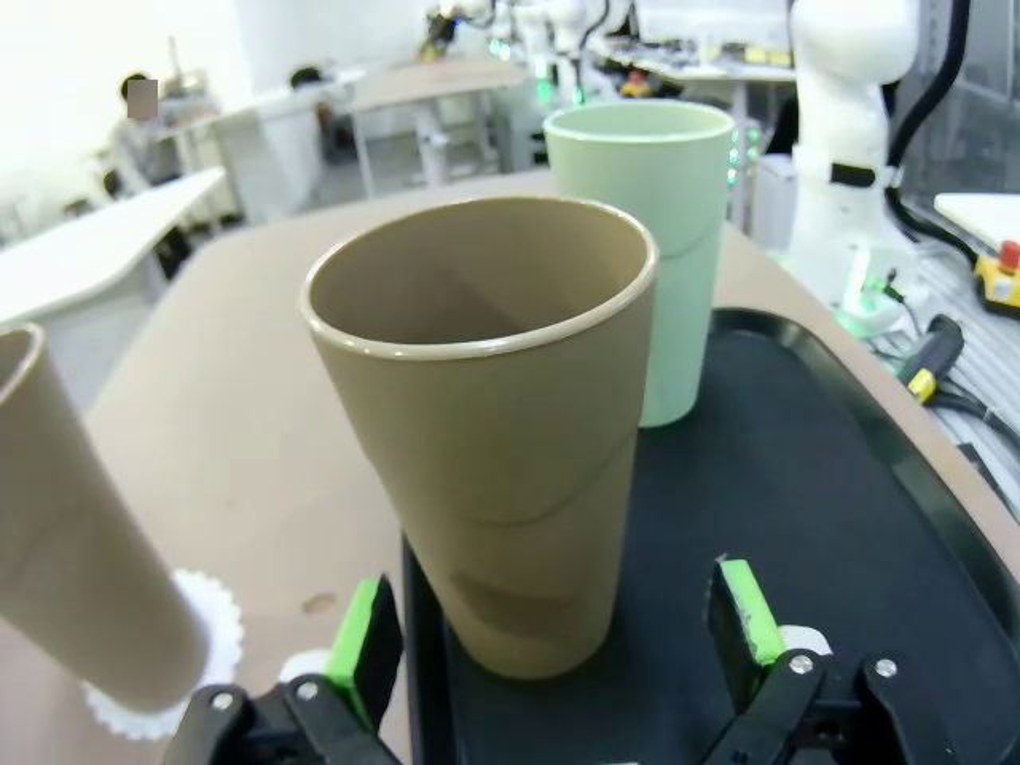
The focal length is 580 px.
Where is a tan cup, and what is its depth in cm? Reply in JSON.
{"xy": [521, 399], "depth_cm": 10.8}
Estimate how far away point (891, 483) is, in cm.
25.3
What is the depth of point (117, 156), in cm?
239.0
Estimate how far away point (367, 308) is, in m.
0.159
